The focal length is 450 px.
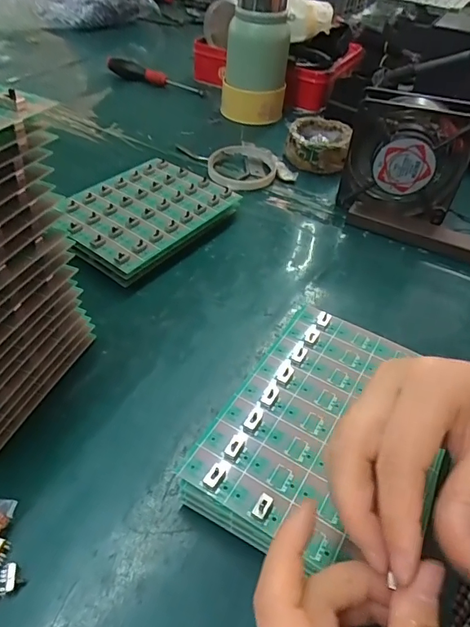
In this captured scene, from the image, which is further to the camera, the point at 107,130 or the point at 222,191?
the point at 107,130

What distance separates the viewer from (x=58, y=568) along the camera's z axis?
0.235m

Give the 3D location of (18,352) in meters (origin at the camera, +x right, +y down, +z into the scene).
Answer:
(-0.133, 0.024, 0.274)

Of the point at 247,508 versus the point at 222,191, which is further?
the point at 222,191

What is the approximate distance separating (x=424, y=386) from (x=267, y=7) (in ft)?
1.893

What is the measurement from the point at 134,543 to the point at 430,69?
2.103 feet

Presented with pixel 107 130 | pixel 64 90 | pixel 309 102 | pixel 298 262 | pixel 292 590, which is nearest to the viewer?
pixel 292 590

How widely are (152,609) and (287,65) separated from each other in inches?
26.54

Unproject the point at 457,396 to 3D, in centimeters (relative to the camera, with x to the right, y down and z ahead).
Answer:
(8.9, 3.3, 17.9)

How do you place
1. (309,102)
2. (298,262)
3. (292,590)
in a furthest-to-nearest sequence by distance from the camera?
(309,102) → (298,262) → (292,590)

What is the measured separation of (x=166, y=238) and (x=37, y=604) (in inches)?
11.29

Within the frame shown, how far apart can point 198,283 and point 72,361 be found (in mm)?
131

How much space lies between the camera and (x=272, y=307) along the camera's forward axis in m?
0.390

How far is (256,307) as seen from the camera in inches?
15.39

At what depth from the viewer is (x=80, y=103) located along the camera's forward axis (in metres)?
0.833

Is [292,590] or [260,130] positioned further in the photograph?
[260,130]

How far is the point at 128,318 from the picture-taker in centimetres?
36.8

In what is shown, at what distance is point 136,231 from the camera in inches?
16.40

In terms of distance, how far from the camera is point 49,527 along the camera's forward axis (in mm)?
248

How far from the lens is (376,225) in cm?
47.5

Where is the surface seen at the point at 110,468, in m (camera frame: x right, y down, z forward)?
(-0.077, 0.096, 0.277)

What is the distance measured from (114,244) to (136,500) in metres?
0.221

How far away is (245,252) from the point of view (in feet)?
1.442
